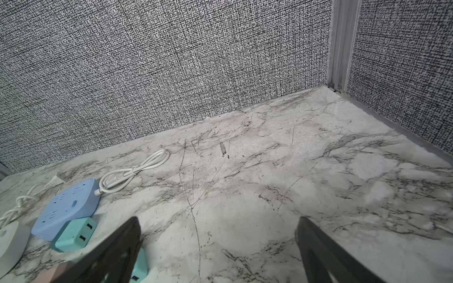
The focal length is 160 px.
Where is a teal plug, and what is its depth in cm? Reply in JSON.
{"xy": [73, 240], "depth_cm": 24.6}
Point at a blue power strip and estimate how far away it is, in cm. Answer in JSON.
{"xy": [74, 203], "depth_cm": 30.0}
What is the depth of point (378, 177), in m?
0.211
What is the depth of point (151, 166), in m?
0.364
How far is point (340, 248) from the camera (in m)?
0.069
